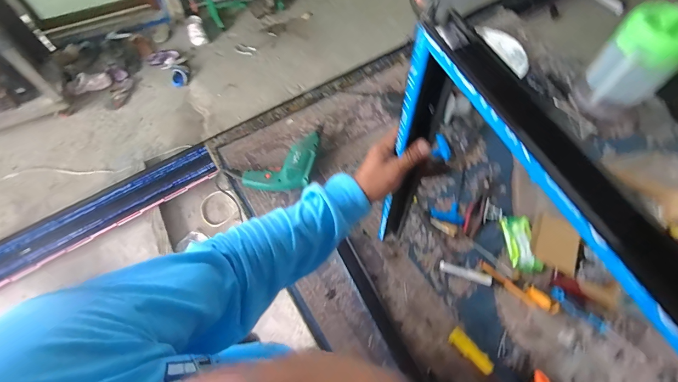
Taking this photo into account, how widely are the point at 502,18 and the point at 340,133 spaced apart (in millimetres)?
806

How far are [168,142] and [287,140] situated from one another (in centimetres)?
119.6

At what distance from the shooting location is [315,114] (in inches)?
40.05

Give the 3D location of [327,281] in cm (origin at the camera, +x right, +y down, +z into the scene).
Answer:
(-2.6, 20.9, 76.0)

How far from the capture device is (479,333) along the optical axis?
2.309 feet

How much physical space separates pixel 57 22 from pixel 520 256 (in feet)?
9.21

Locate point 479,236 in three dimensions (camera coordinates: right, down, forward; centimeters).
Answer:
(34.3, 11.2, 80.3)

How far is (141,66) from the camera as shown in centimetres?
207.8

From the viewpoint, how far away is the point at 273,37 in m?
2.43

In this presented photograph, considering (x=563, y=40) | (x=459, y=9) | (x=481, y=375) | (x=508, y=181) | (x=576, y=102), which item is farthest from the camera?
(x=563, y=40)

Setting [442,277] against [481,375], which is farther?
[442,277]

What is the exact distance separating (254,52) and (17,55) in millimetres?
1435

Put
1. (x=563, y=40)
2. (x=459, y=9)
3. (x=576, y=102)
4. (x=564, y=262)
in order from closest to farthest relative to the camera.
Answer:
(x=564, y=262) < (x=576, y=102) < (x=459, y=9) < (x=563, y=40)

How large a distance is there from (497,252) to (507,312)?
5.37 inches

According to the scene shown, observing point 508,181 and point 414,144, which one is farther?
point 508,181

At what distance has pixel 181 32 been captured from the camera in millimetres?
2260

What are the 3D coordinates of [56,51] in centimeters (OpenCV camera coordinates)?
(-175.8, -86.9, 204.2)

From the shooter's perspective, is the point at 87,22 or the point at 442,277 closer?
the point at 442,277

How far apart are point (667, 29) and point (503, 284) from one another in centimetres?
70.9

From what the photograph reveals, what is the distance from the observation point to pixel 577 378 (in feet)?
2.21

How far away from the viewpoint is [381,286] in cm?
75.0

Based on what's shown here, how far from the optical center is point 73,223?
4.947 ft

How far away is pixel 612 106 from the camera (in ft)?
3.16
